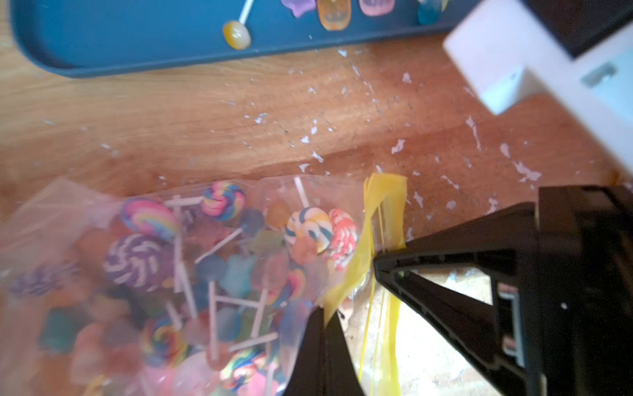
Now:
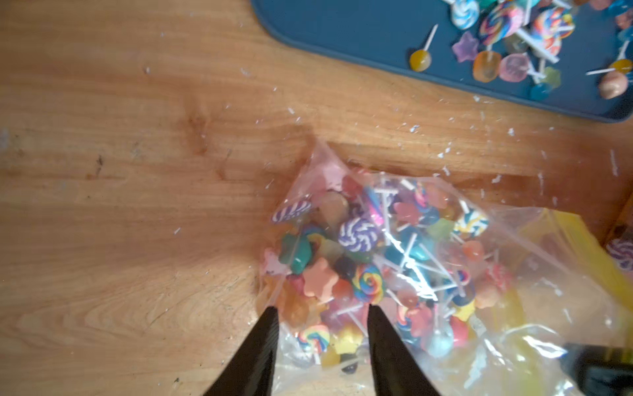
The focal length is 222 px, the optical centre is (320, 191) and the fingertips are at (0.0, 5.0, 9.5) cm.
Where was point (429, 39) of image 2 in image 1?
[249, 4]
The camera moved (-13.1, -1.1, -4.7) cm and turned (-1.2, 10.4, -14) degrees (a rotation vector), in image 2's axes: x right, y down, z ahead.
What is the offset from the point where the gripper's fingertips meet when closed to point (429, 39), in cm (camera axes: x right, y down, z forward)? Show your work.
Same point in image 1: (249, 4)
Lens distortion: small
Corrected for the turn = (249, 4) rotated by (1.2, -10.4, 14) degrees = (254, -33)
Shift in x = 254 - 429 = -175 px
Pixels from centre = 254 - 320 = -66 px
Depth = (focal length · move right - pixels from centre · move ahead) / shift = (222 · (-13.1) - (-66) · (-4.7)) / (-175) = (-2908.2 - 310.2) / (-175) = -3218.4 / (-175) = 18.4 cm
Right of the camera ≈ 9.1 cm
Down from the camera ≈ -11.8 cm
Offset = (right, down, depth) - fingertips = (9.1, -11.8, 18.4) - (0.0, 5.0, 9.5) = (9.1, -16.8, 8.9) cm
Between the fingers? no
